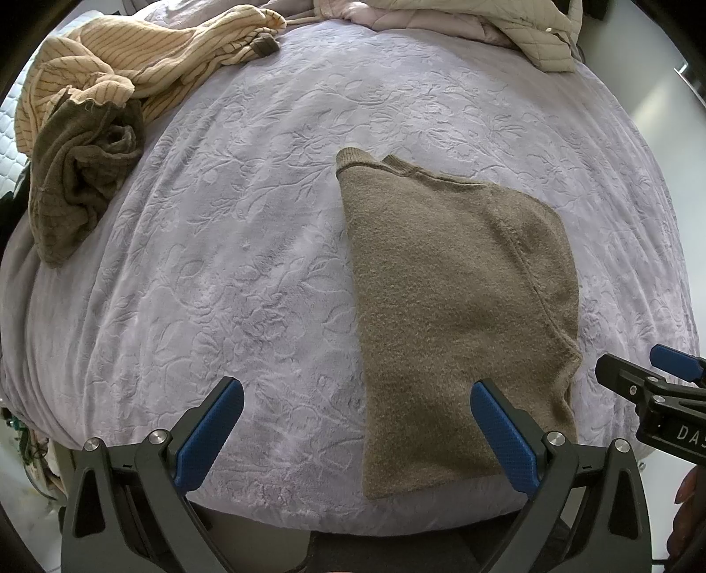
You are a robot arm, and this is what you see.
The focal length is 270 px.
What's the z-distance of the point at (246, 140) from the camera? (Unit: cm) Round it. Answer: 28
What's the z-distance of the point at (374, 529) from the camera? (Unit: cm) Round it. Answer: 19
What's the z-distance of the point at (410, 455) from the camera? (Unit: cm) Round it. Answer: 16
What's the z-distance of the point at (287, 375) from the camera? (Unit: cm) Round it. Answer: 22
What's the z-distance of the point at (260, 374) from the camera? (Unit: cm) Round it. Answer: 22
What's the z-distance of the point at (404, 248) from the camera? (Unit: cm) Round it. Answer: 19
